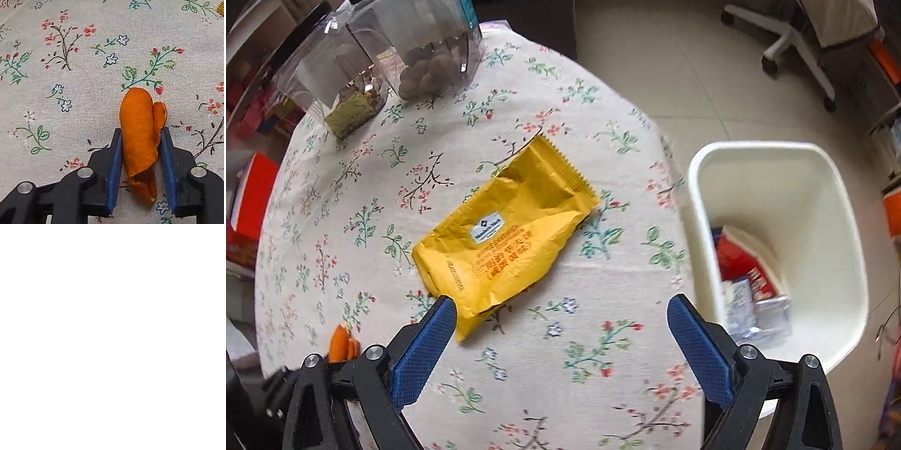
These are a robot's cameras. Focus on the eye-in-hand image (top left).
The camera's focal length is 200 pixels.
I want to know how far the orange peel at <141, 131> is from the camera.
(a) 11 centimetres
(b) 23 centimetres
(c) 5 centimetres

a

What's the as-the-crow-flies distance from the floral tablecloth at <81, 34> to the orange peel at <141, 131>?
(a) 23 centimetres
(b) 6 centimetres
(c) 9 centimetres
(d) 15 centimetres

c

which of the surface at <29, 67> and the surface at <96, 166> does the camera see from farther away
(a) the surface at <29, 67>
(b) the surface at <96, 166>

a

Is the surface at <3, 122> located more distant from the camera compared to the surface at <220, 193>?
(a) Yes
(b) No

a

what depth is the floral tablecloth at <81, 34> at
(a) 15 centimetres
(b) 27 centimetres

a

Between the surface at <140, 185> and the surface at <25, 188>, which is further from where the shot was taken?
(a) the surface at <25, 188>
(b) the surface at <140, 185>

b

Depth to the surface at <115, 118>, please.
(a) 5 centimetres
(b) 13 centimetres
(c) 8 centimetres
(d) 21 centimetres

b

